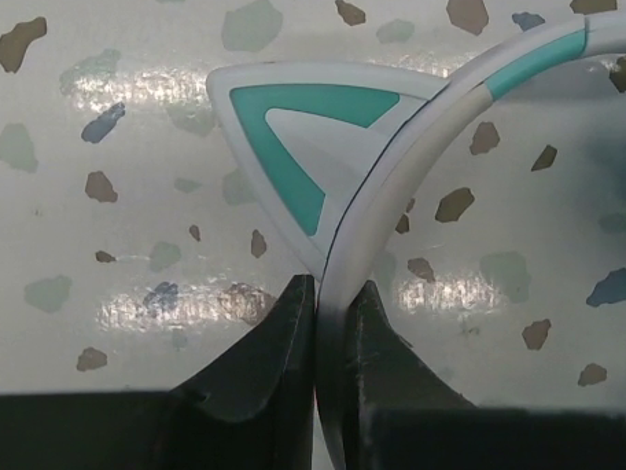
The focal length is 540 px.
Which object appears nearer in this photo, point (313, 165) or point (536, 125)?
point (313, 165)

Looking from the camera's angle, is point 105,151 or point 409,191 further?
point 105,151

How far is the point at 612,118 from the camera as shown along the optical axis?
6.26 inches

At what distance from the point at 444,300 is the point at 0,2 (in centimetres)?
16.4

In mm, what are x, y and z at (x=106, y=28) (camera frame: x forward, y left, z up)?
(164, 62, 63)

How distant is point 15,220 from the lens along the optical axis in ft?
0.574

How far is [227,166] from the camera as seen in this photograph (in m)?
0.169

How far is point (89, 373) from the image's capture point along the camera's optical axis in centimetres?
18.2

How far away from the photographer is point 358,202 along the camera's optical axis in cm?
11.7

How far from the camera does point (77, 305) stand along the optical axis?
178 mm

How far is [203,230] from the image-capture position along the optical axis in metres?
0.172

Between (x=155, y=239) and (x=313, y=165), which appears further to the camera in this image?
(x=155, y=239)

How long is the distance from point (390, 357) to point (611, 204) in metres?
0.115

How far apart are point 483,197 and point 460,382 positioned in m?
0.062

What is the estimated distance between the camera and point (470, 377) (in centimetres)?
17.5

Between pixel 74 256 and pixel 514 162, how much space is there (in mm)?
142

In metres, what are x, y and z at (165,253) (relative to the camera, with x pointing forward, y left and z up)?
(0.174, 0.046, -0.006)

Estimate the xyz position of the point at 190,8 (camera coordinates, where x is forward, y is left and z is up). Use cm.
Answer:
(16.1, 3.7, 6.8)

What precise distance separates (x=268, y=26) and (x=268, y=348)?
0.106m

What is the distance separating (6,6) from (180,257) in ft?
0.299

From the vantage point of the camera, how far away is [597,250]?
16.6cm

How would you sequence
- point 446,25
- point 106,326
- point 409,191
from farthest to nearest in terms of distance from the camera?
point 106,326 > point 446,25 > point 409,191

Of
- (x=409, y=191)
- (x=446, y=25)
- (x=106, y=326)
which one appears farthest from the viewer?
(x=106, y=326)
